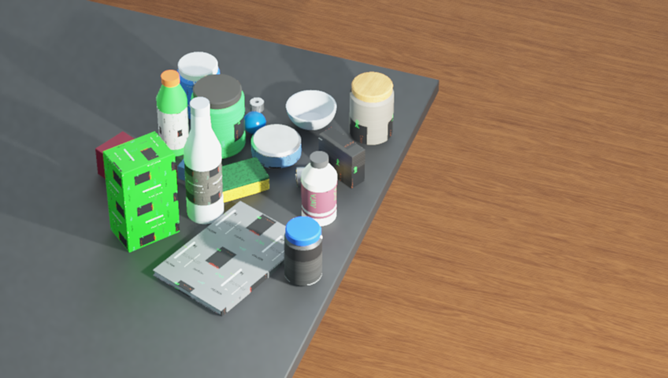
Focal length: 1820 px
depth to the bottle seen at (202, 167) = 292 centimetres
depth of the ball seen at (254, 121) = 315 centimetres
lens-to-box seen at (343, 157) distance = 304 centimetres
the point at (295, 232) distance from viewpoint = 284 centimetres
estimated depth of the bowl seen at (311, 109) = 322 centimetres
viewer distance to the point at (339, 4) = 452 centimetres
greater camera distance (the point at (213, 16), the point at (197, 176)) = The point at (213, 16)
